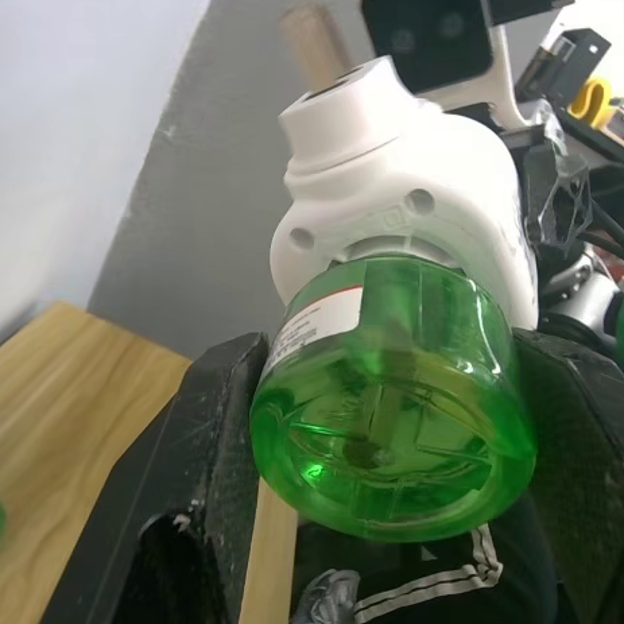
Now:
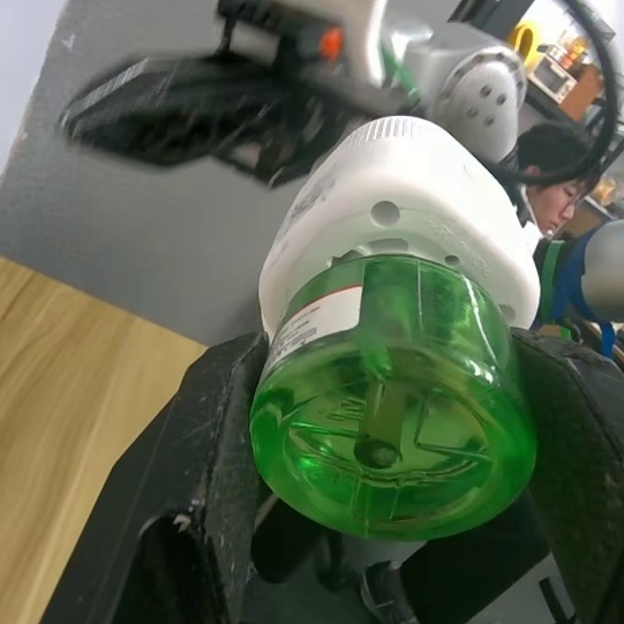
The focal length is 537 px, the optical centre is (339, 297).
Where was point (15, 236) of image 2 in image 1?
[117, 303]
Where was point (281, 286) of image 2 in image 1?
moved
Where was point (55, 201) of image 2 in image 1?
[153, 271]
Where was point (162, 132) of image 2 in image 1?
moved
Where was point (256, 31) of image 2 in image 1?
hidden
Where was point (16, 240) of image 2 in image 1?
[118, 307]
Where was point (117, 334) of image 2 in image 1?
hidden
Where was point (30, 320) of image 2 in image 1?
[131, 379]
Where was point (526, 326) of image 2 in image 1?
on the gripper
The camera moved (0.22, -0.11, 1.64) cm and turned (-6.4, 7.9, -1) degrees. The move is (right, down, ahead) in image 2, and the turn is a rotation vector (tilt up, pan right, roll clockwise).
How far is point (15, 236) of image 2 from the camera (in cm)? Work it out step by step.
In image 1: (117, 303)
Lens distortion: small
Corrected for the turn = (117, 303) rotated by (6.4, -7.9, 1) degrees = (23, 236)
Shift in x = 23 - 15 = 8 px, too small to triangulate
Depth by eye ≈ 65.9 cm
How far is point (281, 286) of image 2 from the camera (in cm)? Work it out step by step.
In image 1: it moved, so can't triangulate
Depth by eye ≈ 10.9 cm
